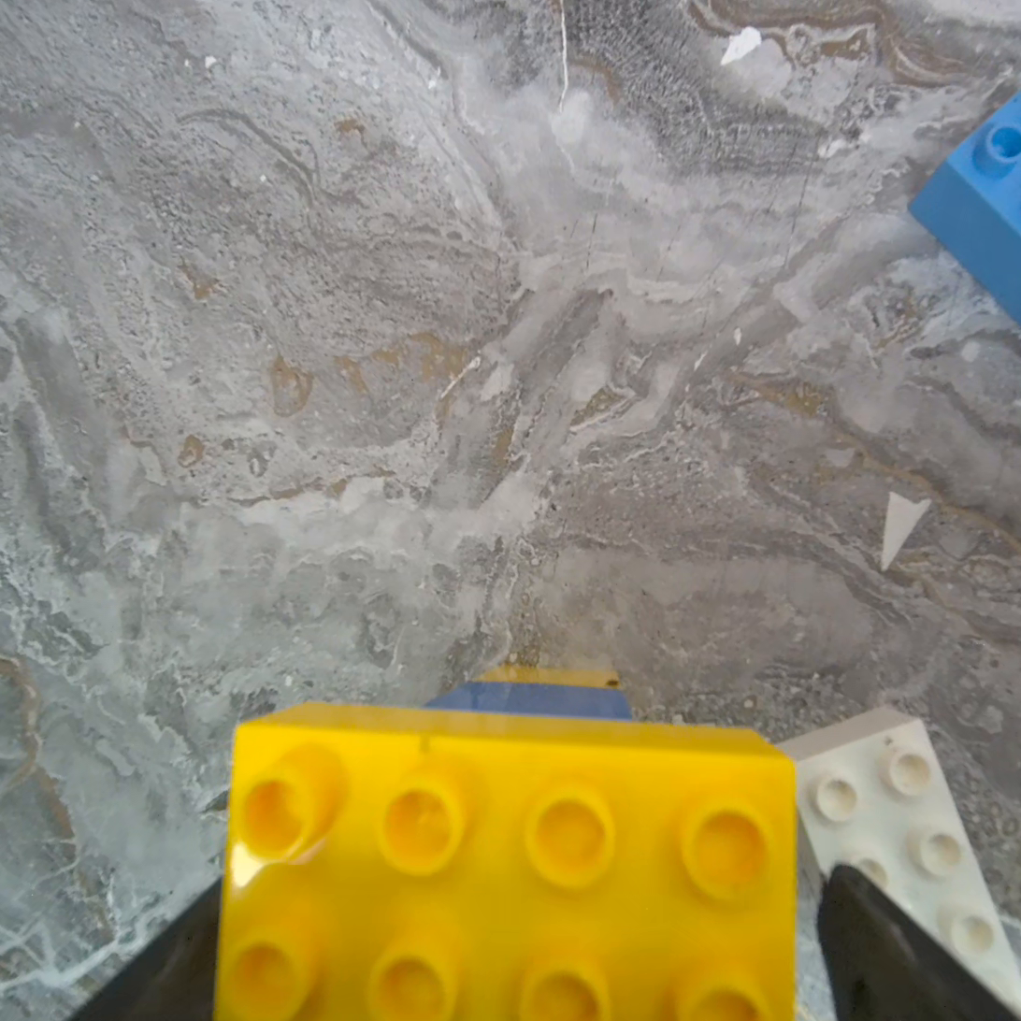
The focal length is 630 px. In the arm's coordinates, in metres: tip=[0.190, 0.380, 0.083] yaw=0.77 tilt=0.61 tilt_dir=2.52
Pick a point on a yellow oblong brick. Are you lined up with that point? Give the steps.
Yellow oblong brick: at (508, 872)
Going straight down, the gripper lands at: (548, 909)
Gap right in the picture ≈ 0.000 m
Gap up in the picture ≈ 0.016 m
Picture right, in the arm's axes = (cos(yaw), sin(yaw)) = (cos(0.77), sin(0.77)) = (0.718, 0.696)
Picture up, in the arm's axes = (-sin(yaw), cos(yaw)) = (-0.696, 0.718)
Move = gap right · picture right + gap up · picture up = 0.000 · (0.718, 0.696) + 0.016 · (-0.696, 0.718) = (-0.011, 0.011) m
New position = tip + move = (0.190, 0.380) + (-0.011, 0.011) = (0.179, 0.391) m
Length of the move = √((-0.011)² + 0.011²) = 0.016 m
Lined up (within 0.02 m)? 0.016 < 0.02, so yes
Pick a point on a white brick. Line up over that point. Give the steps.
White brick: at (896, 804)
Going straight down, the gripper lands at: (548, 909)
Gap right in the picture ≈ 0.071 m
Gap up in the picture ≈ 0.005 m
Picture right, in the arm's axes = (cos(yaw), sin(yaw)) = (cos(0.77), sin(0.77)) = (0.718, 0.696)
Picture up, in the arm's axes = (-sin(yaw), cos(yaw)) = (-0.696, 0.718)
Move = gap right · picture right + gap up · picture up = 0.071 · (0.718, 0.696) + 0.005 · (-0.696, 0.718) = (0.047, 0.053) m
New position = tip + move = (0.190, 0.380) + (0.047, 0.053) = (0.237, 0.433) m
Length of the move = √(0.047² + 0.053²) = 0.071 m
Lined up already (within 0.02 m)? 0.071 ≥ 0.02, so no
